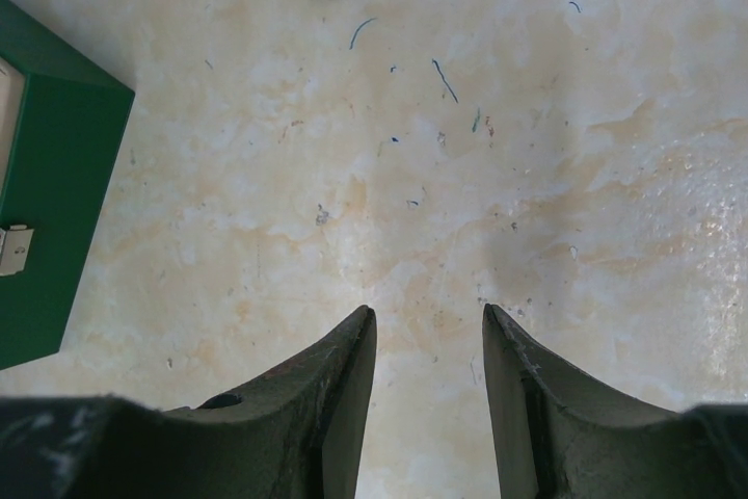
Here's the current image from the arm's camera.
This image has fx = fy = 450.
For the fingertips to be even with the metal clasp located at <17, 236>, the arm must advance 10.6 centimeters.
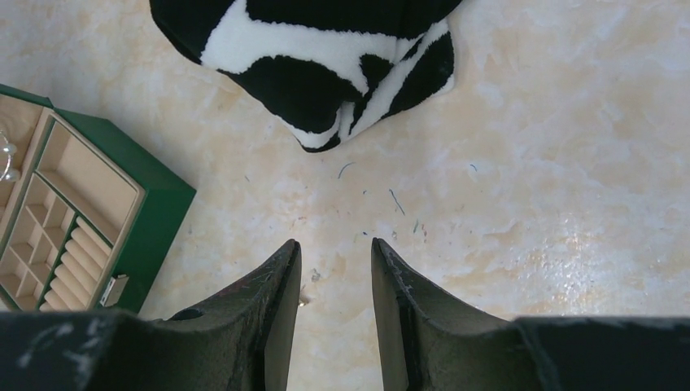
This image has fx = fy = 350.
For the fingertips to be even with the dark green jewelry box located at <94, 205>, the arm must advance 15.2 centimeters.
